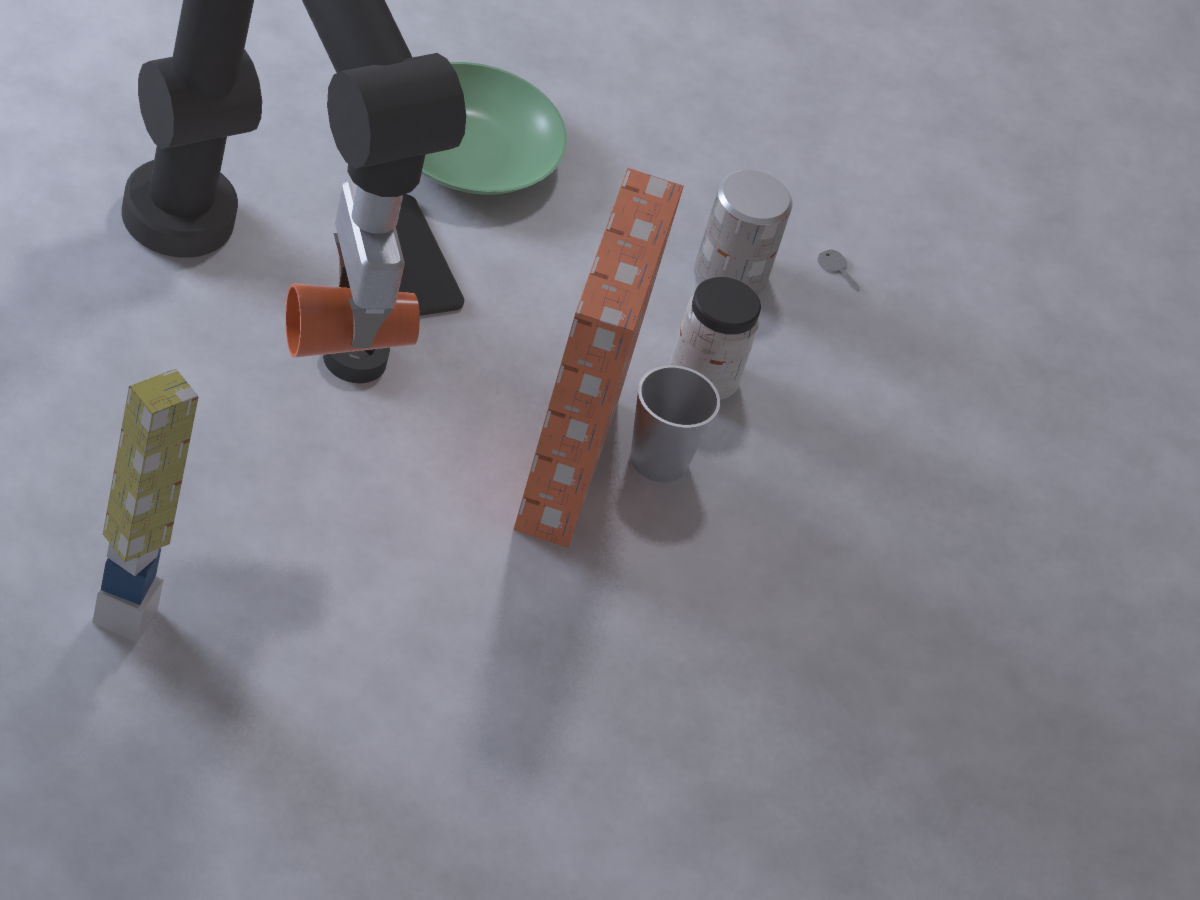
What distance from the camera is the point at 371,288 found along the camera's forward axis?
360.4 centimetres

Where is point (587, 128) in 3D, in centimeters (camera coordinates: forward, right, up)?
(423.8, -1.3, 32.4)

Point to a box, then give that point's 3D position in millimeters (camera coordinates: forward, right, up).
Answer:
(150, 464), at (3513, -375, -12)

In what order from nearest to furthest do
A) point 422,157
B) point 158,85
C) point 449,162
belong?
point 422,157 < point 158,85 < point 449,162

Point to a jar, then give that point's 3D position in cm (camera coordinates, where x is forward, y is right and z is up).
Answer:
(718,332), at (394.5, 11.1, 11.0)

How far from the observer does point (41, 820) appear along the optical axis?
138.88 inches

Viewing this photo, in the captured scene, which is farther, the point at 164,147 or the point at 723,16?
the point at 723,16

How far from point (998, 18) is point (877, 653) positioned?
36.46 inches

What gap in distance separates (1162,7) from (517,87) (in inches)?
30.64

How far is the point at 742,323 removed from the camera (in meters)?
3.940

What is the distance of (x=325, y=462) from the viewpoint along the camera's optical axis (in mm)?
3863

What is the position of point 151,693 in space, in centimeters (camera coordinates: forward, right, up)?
(364.2, -38.8, -21.1)

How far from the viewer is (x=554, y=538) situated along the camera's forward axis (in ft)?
12.623

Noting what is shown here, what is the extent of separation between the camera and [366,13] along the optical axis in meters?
3.544

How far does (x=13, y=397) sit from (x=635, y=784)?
0.678 metres

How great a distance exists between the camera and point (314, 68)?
13.831 ft

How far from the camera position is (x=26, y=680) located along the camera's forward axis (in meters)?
3.624

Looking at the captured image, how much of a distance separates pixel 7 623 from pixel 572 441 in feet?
1.719

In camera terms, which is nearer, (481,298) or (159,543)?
(159,543)
